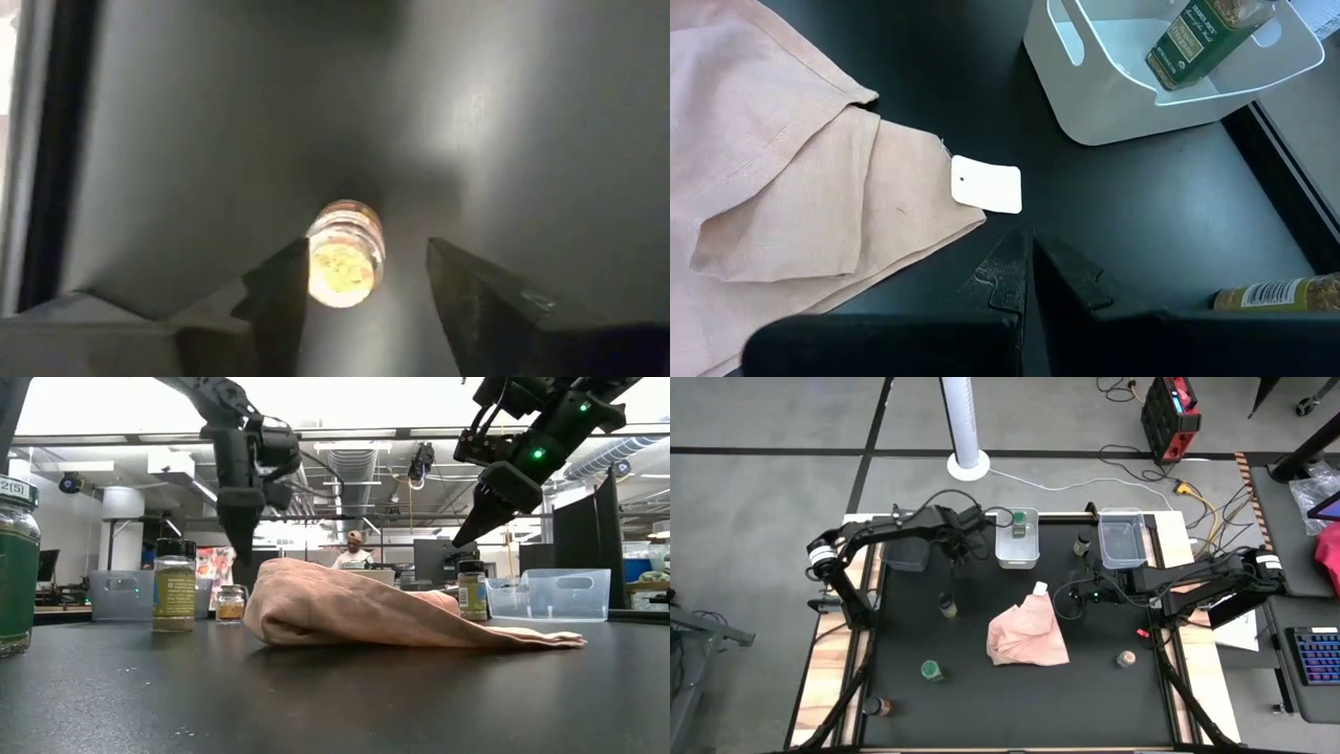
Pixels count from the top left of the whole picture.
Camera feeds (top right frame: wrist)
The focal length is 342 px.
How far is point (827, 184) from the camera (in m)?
0.192
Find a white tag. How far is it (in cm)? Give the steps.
Pixel: (985, 185)
Edge pixels: (950, 178), (1021, 192)
Span in the image = √((1021 − 950)² + (192 − 178)²) = 72 px
Physical span ≈ 4.8 cm
Depth = focal length × physical span ÷ span in the image = 342 × 4.8 ÷ 72 = 22.8 cm
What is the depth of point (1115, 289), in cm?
6.7
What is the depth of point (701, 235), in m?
0.151
